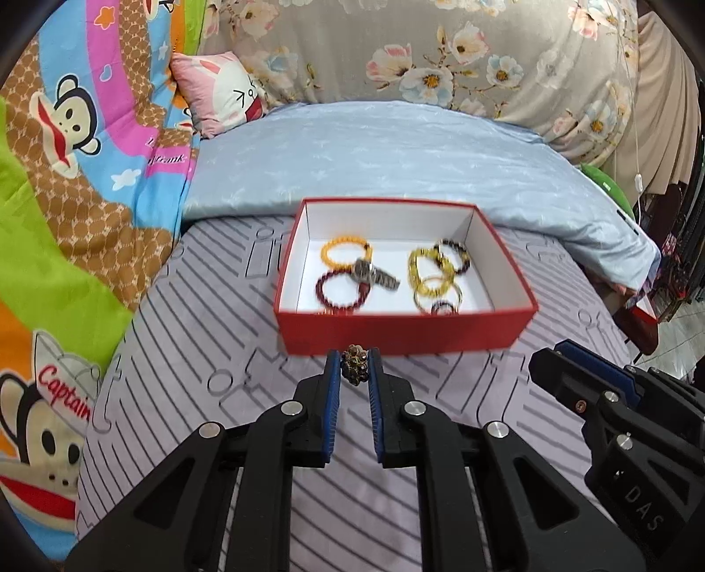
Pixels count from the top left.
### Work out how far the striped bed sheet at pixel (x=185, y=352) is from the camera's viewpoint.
0.233 metres

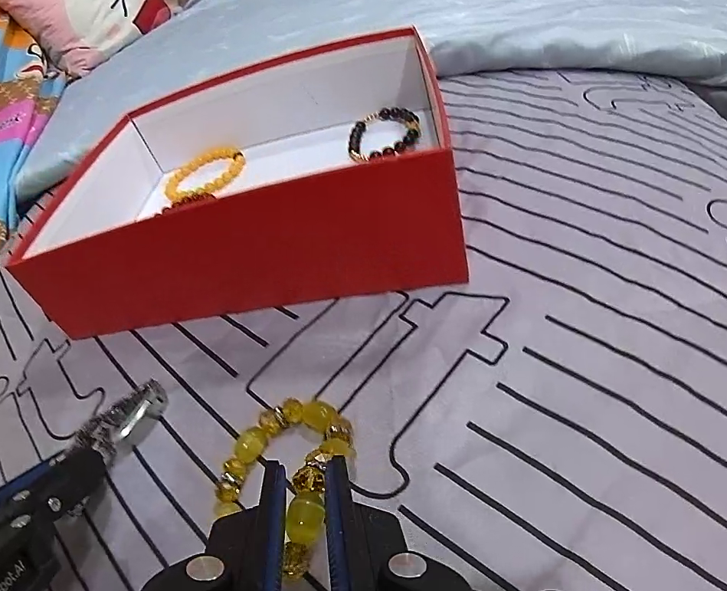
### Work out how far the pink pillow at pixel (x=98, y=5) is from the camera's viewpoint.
0.734 metres

